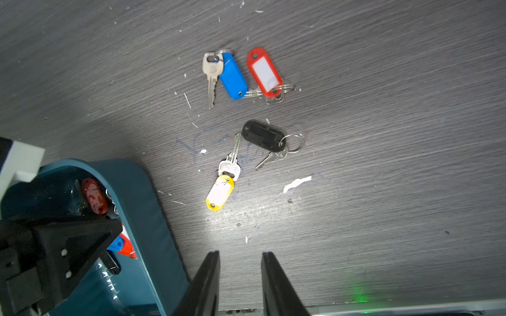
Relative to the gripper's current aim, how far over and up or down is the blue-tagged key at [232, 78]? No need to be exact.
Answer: 1 cm left, 8 cm up
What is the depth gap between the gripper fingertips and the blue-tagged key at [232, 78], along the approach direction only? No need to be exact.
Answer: Around 13 cm
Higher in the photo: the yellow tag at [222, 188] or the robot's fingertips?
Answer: The yellow tag at [222, 188]
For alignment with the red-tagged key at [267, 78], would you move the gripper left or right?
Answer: Right
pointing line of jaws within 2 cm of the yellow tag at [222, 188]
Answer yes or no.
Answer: No
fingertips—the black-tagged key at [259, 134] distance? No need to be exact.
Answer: Around 12 cm
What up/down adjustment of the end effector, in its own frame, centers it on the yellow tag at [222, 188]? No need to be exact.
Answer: 4 cm down
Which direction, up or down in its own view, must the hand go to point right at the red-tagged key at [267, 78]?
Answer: Up
